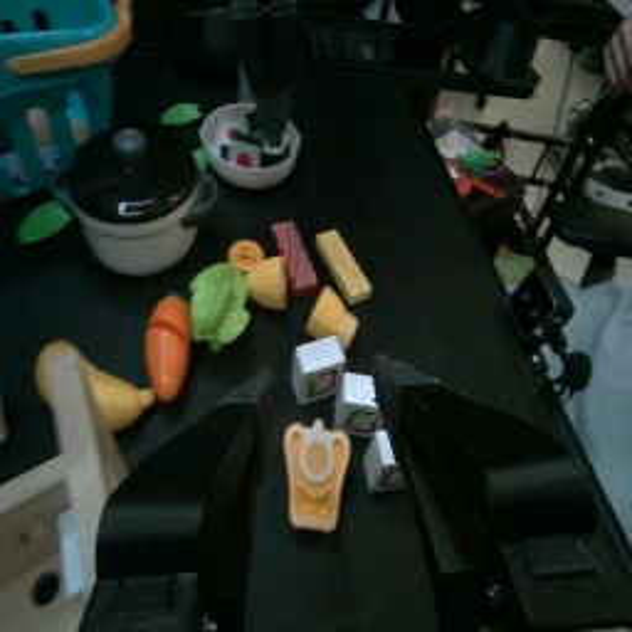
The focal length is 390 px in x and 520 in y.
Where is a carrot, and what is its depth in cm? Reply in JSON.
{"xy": [169, 336], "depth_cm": 30.7}
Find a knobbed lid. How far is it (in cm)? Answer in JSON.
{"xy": [117, 176], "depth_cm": 33.1}
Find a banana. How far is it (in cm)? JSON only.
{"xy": [119, 403], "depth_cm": 27.6}
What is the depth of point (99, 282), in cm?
36.0
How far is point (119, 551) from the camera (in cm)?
6.8
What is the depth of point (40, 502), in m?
0.196
